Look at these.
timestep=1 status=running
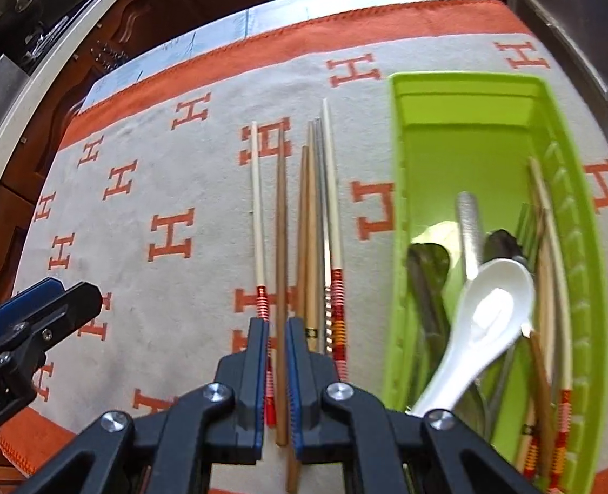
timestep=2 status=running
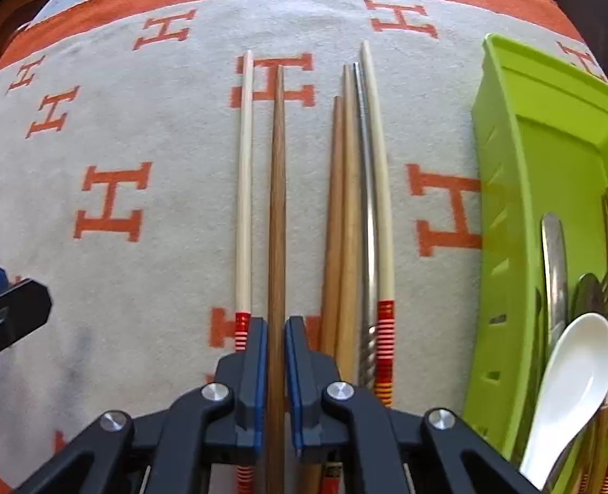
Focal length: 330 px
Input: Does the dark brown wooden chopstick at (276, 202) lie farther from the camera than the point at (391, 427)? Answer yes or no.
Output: yes
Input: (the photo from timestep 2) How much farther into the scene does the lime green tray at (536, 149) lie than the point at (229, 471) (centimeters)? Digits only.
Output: 3.3
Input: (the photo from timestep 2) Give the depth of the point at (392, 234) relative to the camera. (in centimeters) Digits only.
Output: 13.4
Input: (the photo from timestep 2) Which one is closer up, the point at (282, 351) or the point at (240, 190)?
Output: point at (282, 351)
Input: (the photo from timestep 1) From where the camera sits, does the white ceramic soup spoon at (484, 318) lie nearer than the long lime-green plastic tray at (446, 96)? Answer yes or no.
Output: yes
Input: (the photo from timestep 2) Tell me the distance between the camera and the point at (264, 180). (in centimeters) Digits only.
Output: 15.0
